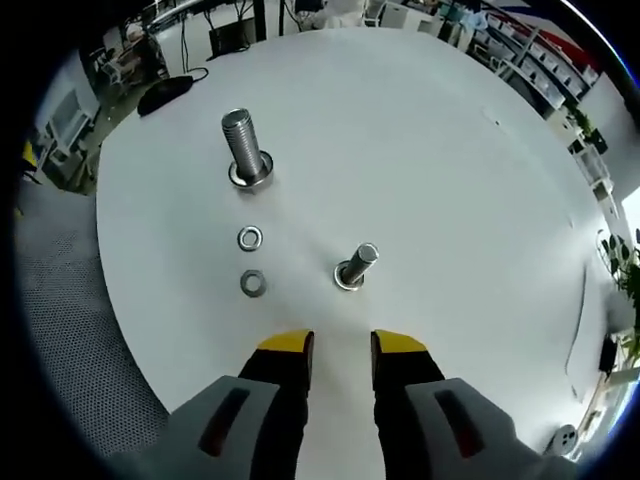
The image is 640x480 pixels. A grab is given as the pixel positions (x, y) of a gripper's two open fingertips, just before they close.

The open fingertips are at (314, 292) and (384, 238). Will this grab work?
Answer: Yes

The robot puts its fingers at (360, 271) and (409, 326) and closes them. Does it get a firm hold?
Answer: No

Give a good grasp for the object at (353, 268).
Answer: [[347, 244], [361, 294]]

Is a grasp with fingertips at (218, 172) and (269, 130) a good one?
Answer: Yes

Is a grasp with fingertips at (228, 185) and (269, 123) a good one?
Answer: Yes

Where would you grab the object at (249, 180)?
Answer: [[209, 163], [282, 139]]

